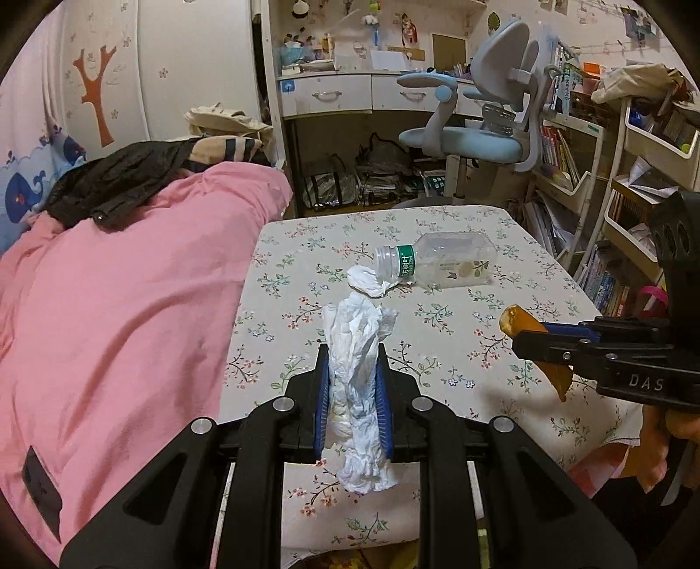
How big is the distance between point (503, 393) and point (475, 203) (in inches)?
40.26

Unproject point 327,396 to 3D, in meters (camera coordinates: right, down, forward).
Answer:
(-0.008, 0.041, 0.094)

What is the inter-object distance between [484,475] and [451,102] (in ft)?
2.50

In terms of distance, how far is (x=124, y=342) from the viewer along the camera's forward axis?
0.20 m

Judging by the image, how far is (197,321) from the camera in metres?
0.28

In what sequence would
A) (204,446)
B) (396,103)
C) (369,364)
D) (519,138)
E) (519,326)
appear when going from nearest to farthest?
(204,446), (369,364), (519,326), (519,138), (396,103)

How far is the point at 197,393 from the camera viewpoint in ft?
0.71

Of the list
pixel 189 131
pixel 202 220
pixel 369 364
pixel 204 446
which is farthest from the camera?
pixel 189 131

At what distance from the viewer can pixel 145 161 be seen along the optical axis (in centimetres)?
56.3

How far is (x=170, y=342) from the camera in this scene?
0.748ft

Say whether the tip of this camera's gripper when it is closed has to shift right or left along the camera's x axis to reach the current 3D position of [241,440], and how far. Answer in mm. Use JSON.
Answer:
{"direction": "left", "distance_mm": 29}

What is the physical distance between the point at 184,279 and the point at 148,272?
59 mm

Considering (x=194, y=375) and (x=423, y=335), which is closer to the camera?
(x=194, y=375)

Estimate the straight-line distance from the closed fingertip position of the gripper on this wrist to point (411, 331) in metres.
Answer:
0.17

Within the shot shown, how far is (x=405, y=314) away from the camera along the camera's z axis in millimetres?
308

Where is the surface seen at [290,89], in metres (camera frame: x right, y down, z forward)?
(-0.255, -0.856, 0.944)

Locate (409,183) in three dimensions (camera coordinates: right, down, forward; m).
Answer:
(0.371, -0.614, 1.536)

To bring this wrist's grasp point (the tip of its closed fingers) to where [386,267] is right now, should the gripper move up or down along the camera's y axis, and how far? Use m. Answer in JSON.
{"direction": "up", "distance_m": 0.055}

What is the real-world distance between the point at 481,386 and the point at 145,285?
1.292 ft

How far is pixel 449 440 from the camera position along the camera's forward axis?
0.06m

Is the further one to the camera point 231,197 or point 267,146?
point 267,146

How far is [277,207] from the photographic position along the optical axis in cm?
57.8

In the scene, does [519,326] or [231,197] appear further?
[231,197]

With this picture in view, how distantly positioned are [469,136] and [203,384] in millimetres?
831

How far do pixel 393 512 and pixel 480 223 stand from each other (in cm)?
48.5

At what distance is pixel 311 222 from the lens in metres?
0.49

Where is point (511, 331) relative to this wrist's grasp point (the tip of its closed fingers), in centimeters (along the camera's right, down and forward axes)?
(10.3, -0.5, 1.6)
